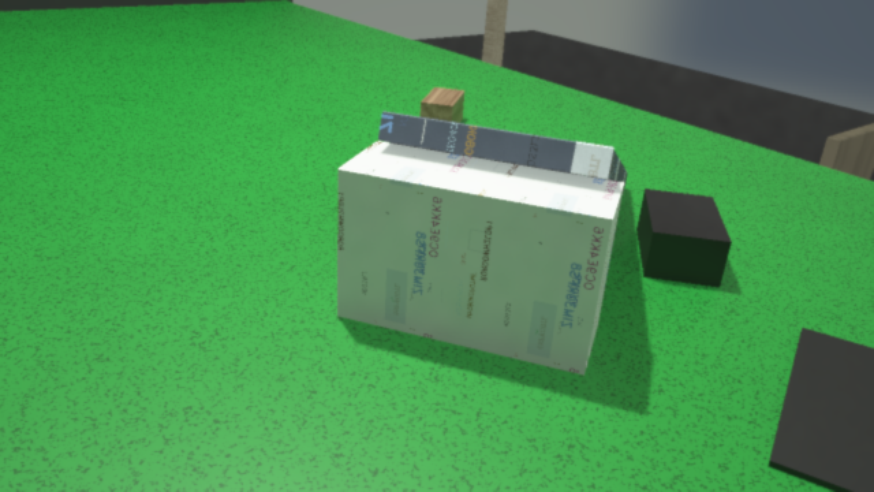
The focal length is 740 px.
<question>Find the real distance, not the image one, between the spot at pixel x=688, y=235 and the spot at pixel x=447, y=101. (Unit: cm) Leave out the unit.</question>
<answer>26.1</answer>
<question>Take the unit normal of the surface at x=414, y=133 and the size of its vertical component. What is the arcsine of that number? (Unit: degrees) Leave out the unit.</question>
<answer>21</answer>
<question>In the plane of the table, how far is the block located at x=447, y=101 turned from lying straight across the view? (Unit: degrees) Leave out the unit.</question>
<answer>78</answer>
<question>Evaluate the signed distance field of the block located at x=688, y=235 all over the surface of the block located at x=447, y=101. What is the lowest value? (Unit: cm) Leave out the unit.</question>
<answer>19.2</answer>
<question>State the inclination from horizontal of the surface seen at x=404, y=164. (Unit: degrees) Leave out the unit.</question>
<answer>0</answer>
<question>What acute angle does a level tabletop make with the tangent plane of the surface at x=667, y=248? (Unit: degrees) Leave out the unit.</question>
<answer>90</answer>
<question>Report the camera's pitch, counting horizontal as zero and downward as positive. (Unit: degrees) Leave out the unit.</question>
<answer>26</answer>
